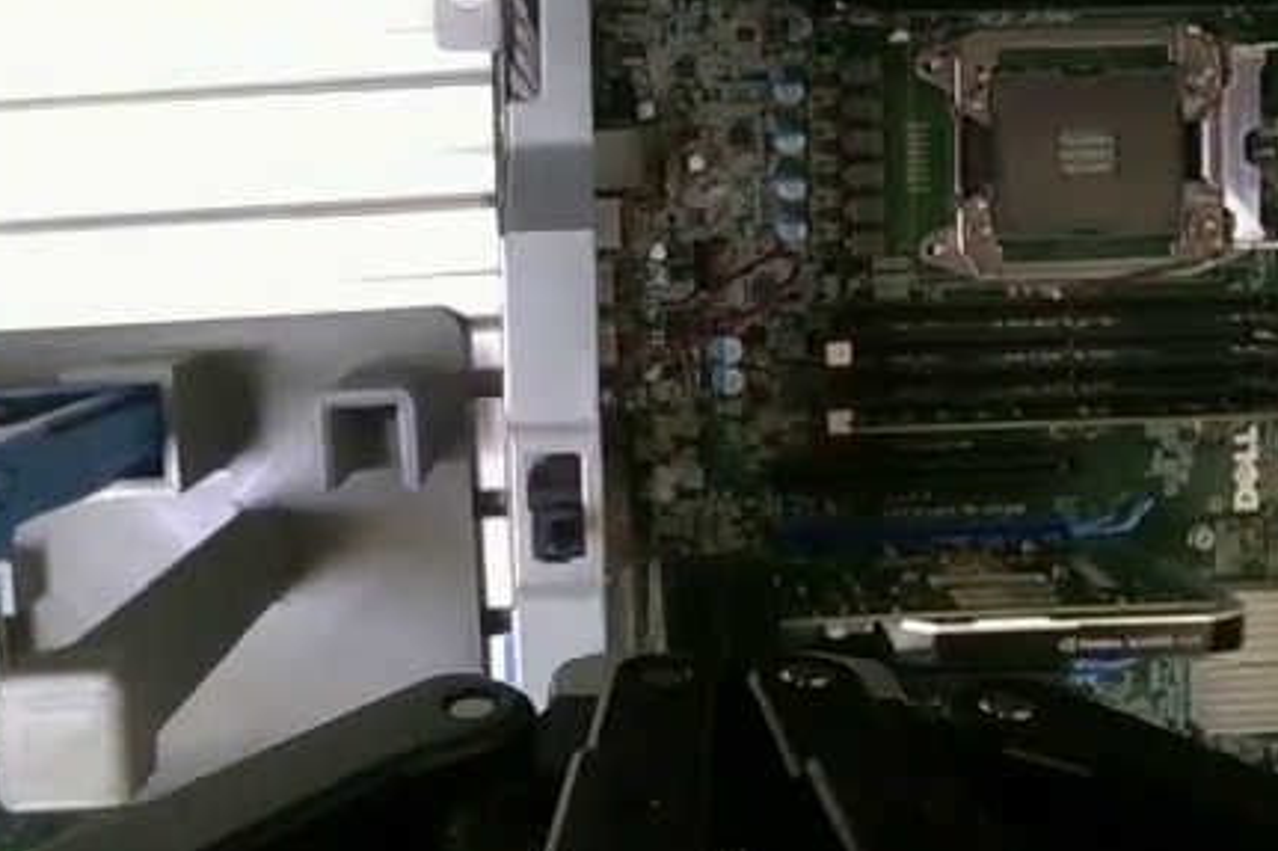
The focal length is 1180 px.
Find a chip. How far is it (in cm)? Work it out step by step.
Position in the image: (1086, 143)
Endpoints: (995, 156), (1185, 152)
Apparent span = √((1185 − 995)² + (156 − 152)²) = 190 px
True span ≈ 5.8 cm
Distance from the camera = focal length × true span / apparent span = 1180 × 5.8 / 190 = 36.0 cm
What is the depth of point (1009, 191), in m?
0.356
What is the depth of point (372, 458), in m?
0.362
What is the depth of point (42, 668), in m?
0.244
